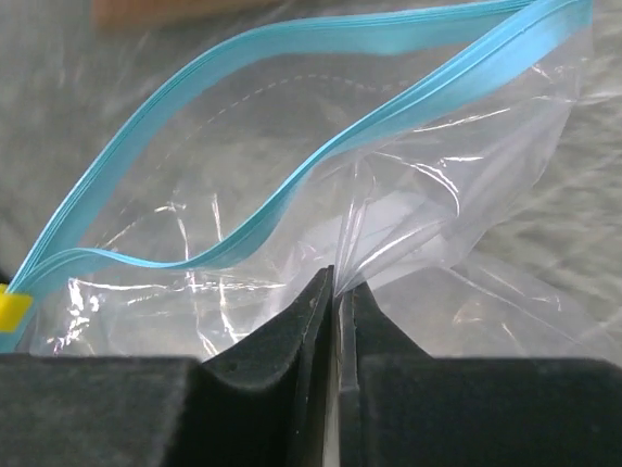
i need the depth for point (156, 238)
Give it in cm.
About 30.6 cm.
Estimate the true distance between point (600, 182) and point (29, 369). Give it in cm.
About 28.9 cm.
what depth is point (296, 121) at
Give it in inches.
About 11.9 in.
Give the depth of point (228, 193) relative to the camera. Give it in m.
About 0.302 m.
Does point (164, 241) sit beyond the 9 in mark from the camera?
Yes.
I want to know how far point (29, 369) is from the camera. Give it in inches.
About 1.4 in.
